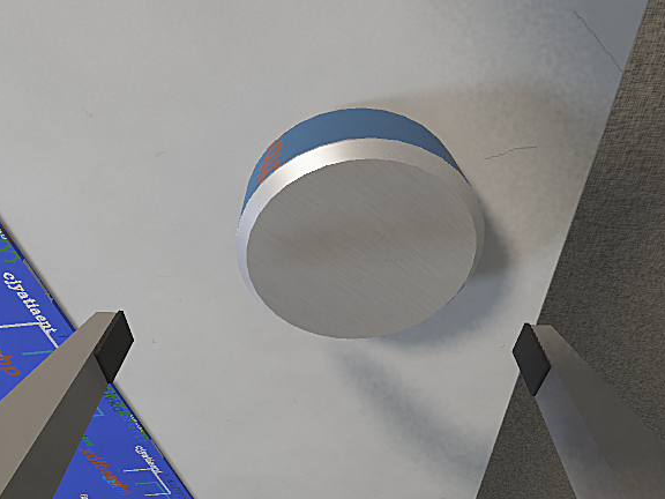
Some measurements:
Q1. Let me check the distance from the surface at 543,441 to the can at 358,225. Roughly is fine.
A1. 2362 millimetres

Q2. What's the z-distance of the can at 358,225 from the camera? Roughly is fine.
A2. 130 millimetres

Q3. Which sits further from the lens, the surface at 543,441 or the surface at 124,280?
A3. the surface at 543,441

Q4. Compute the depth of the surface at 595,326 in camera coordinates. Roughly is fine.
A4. 1517 millimetres

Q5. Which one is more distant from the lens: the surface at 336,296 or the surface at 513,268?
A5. the surface at 513,268

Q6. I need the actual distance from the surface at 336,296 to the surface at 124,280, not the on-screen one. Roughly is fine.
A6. 102 millimetres

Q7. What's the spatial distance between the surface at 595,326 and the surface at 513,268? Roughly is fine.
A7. 1613 millimetres

